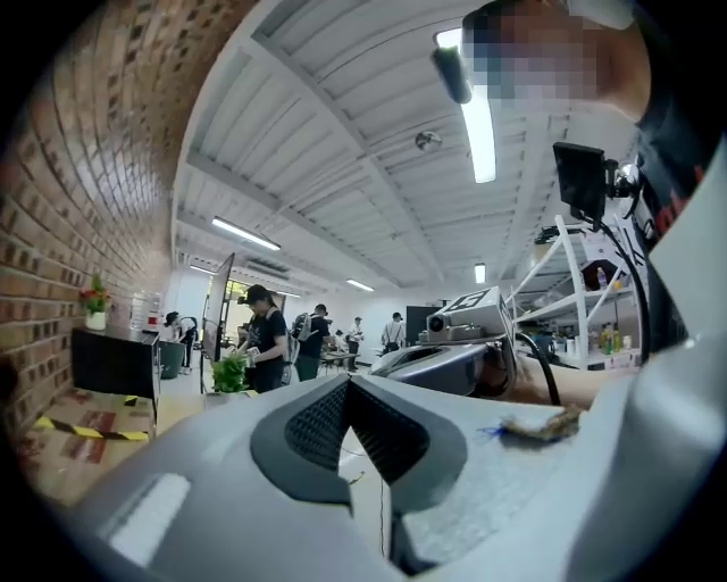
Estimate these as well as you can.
> What's the distance to the spot at <448, 381> from the camera position? Give it in m.
About 0.12m.
> Estimate the distance that separates the spot at <332, 197> and the spot at <357, 175>. Give it in m.
About 0.52m.
> Would you say the spot at <478, 237> sits under 1.1m away from the camera? Yes or no?
No.
> Measure the spot at <457, 160> to the spot at <442, 287>, straight line. Give it in m.
About 3.41m.
> Which sits further from the lens, the spot at <442, 287> or the spot at <318, 176>?
The spot at <442, 287>.
